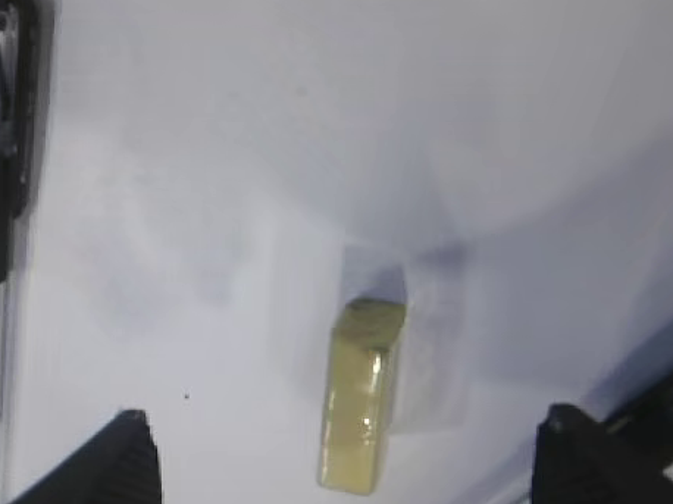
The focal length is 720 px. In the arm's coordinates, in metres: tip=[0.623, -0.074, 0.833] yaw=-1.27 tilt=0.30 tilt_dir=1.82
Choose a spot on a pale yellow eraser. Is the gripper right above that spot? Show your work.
Pale yellow eraser: pixel (363, 348)
Where the gripper would land: (360, 388)
Gap right in the picture ≈ 0.000 m
Gap up in the picture ≈ 0.007 m
Picture right, in the arm's axes = (cos(yaw), sin(yaw)) = (cos(-1.27), sin(-1.27)) = (0.296, -0.955)
Picture up, in the arm's axes = (-sin(yaw), cos(yaw)) = (0.955, 0.296)
Move = gap right × picture right + gap up × picture up = 0.000 × (0.296, -0.955) + 0.007 × (0.955, 0.296) = (0.007, 0.002) m
New position = tip + move = (0.623, -0.074) + (0.007, 0.002) = (0.630, -0.072) m
Distance to move = √(0.007² + 0.002²) = 0.007 m
Lined up (within 0.02 m)? 0.007 < 0.02, so yes
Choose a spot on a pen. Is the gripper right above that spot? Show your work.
Pen: pixel (0, 58)
Where the gripper would land: (360, 388)
Gap right in the picture ≈ -0.081 m
Gap up in the picture ≈ 0.052 m
Picture right, in the arm's axes = (cos(yaw), sin(yaw)) = (cos(-1.27), sin(-1.27)) = (0.296, -0.955)
Picture up, in the arm's axes = (-sin(yaw), cos(yaw)) = (0.955, 0.296)
Move = gap right × picture right + gap up × picture up = -0.081 × (0.296, -0.955) + 0.052 × (0.955, 0.296) = (0.026, 0.093) m
New position = tip + move = (0.623, -0.074) + (0.026, 0.093) = (0.649, 0.019) m
Distance to move = √(0.026² + 0.093²) = 0.097 m
Lined up (within 0.02 m)? 0.097 ≥ 0.02, so no
